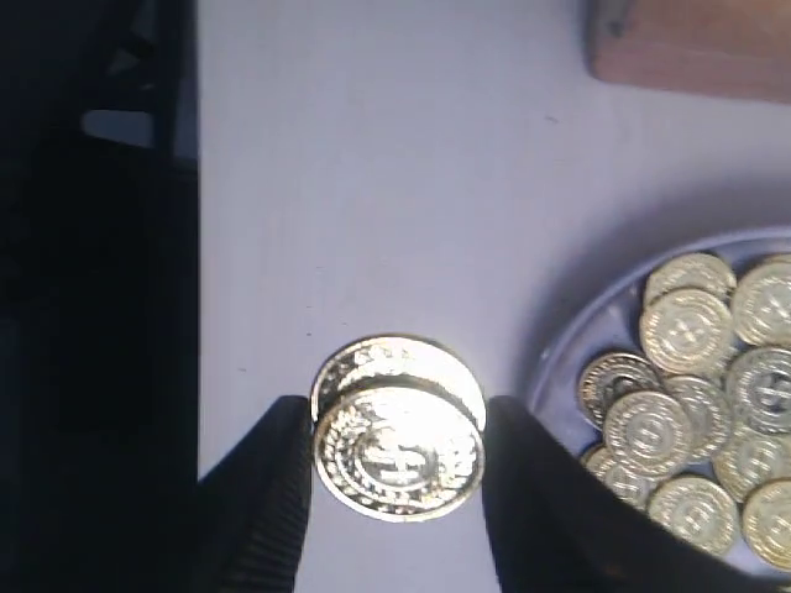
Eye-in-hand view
How much is the width of the gold coin (centimetres)? A rough figure will do.
Around 3 cm.
Give an estimate of the distance between the gold coin seen at (398, 458) and the plate seen at (562, 358). In centimetres, please. A rough figure will do.
Around 15 cm.
Give me the range from the camera to the gold coin. In centimetres, please. A rough figure will do.
Around 11 cm.
